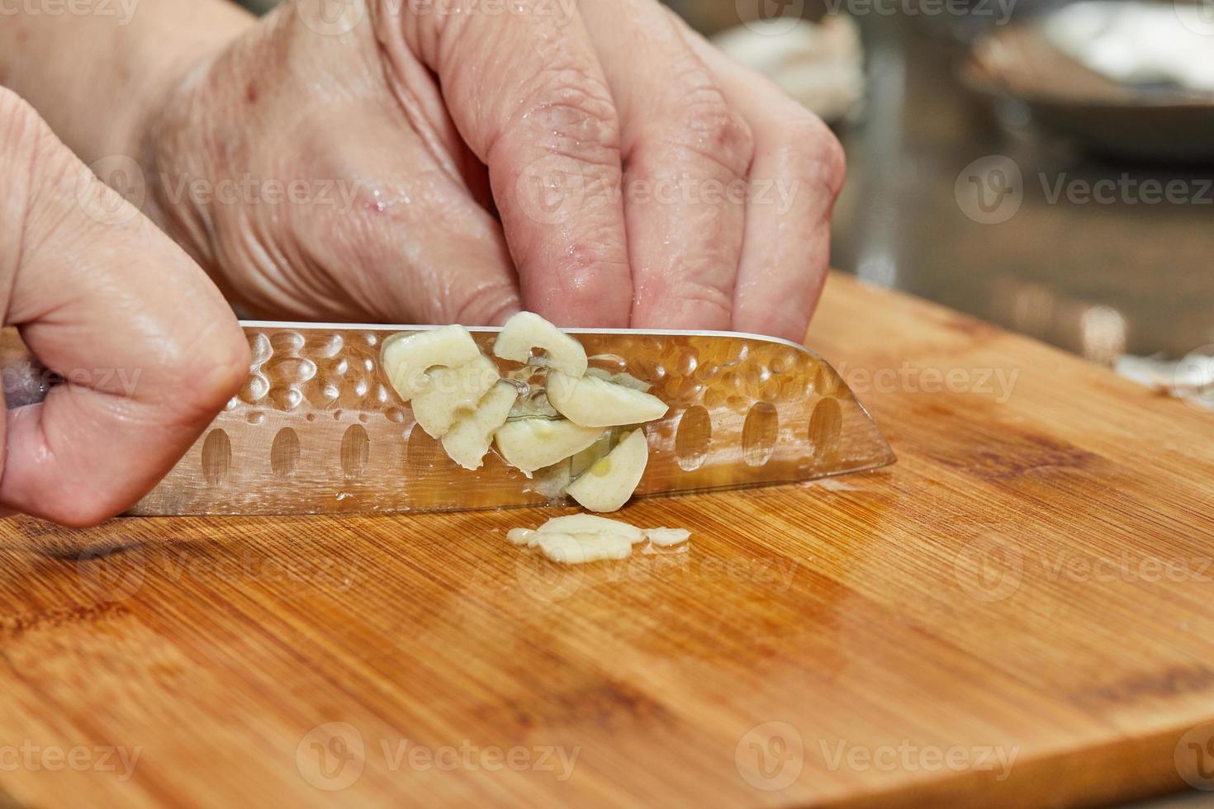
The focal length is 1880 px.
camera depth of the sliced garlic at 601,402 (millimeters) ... 336
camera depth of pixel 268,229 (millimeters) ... 404
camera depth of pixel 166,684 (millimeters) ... 287
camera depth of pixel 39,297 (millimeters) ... 291
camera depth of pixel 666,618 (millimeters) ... 308
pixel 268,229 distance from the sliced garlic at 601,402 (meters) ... 0.11
